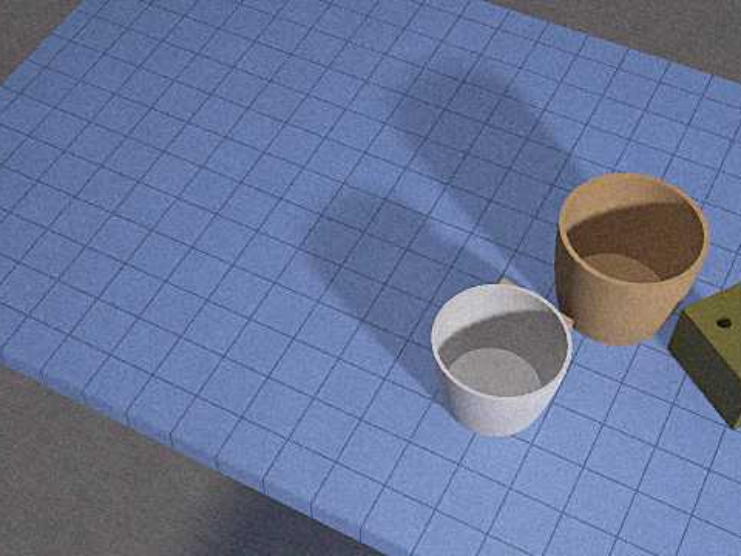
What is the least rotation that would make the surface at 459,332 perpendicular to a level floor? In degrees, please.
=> 10 deg
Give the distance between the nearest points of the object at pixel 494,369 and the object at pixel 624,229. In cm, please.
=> 4 centimetres
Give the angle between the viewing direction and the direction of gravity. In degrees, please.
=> 36 deg
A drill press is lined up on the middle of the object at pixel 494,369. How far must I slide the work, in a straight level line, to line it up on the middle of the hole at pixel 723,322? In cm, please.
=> 20 centimetres
